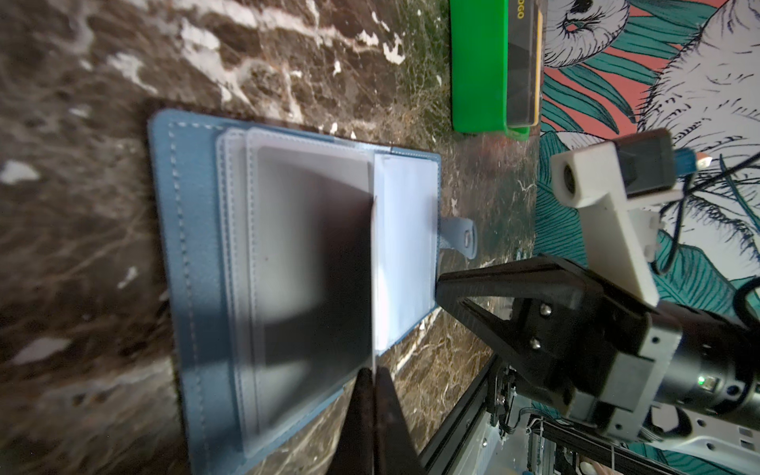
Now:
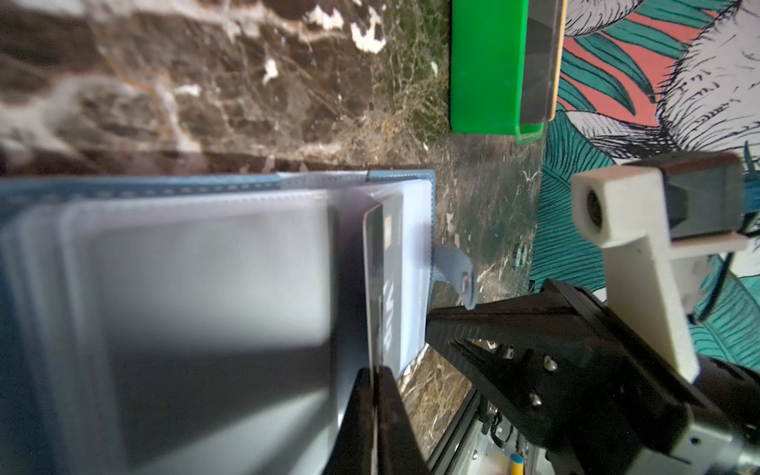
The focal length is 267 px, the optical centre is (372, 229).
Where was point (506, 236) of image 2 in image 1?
[505, 236]
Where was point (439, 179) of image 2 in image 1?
[445, 168]
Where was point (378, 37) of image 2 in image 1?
[400, 53]
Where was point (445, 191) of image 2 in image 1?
[449, 179]
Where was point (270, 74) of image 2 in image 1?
[336, 70]
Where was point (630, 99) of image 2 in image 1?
[613, 120]
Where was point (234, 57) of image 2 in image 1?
[319, 57]
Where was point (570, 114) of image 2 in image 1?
[560, 134]
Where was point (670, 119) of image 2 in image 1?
hidden
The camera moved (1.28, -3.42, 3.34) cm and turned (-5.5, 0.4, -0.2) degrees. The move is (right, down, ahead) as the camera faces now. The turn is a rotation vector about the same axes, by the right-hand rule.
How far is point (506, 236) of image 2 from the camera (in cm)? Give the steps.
Match in image 1: (505, 236)
Lens distortion: small
With the camera's turn undone = (505, 236) rotated by (5.5, -0.4, 0.2) degrees = (503, 211)
Parallax in y = 211 - 236 = -25 px
Pixels from centre = 211 - 229 = -18 px
Depth = (focal length * move down - pixels from centre * move ahead) / parallax = (267 * (-3.42) - (-18) * 3.34) / (-25) = (-913.14 - (-60.12)) / (-25) = -853.02 / (-25) = 34.1 cm
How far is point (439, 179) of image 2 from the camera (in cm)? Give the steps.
Match in image 1: (445, 168)
Lens distortion: small
With the camera's turn undone = (445, 168) rotated by (5.5, -0.4, 0.2) degrees = (445, 141)
Parallax in y = 141 - 179 = -38 px
Pixels from centre = 141 - 229 = -88 px
Depth = (focal length * move down - pixels from centre * move ahead) / parallax = (267 * (-3.42) - (-88) * 3.34) / (-38) = (-913.14 - (-293.92)) / (-38) = -619.22 / (-38) = 16.3 cm
